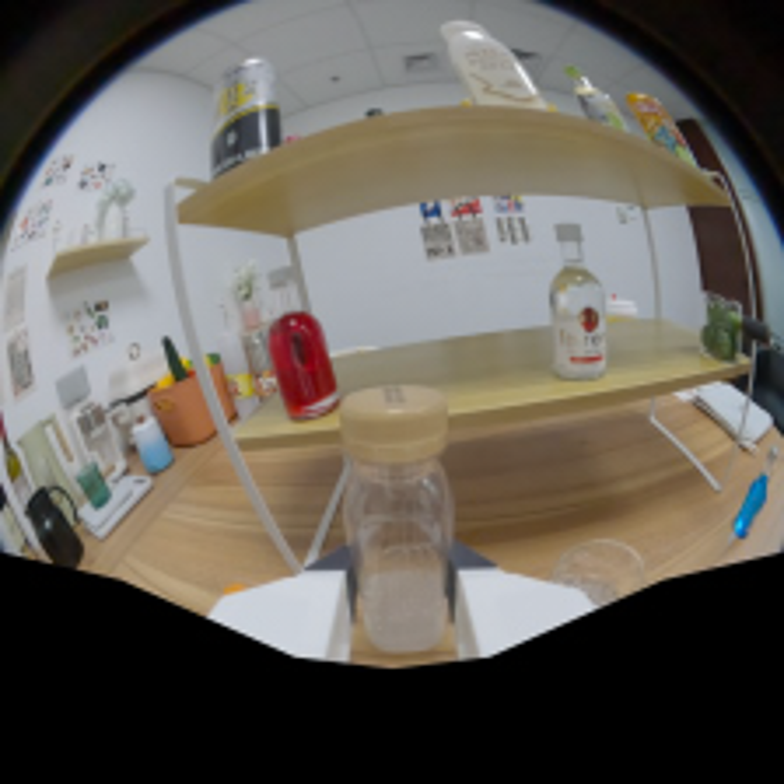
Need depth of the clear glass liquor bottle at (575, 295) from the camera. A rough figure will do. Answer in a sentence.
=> The distance from the camera to the clear glass liquor bottle at (575, 295) is 6in.
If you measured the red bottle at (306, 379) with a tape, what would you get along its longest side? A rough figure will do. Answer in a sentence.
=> The estimate for the length of the red bottle at (306, 379) is 3in.
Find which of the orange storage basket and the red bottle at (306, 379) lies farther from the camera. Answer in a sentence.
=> From the camera's viewpoint, the farther of the orange storage basket and the red bottle at (306, 379) is the orange storage basket.
